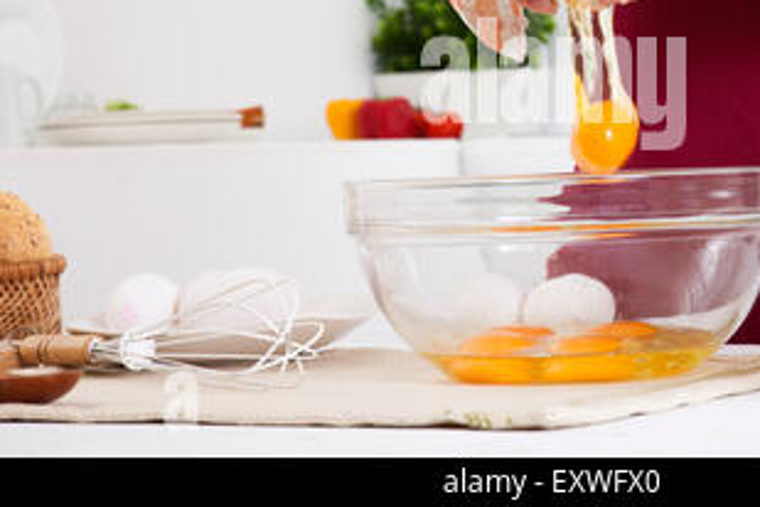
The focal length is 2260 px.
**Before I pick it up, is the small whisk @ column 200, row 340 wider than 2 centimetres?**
Yes

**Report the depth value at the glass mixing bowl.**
110.7 centimetres

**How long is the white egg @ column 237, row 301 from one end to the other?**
6.5 centimetres

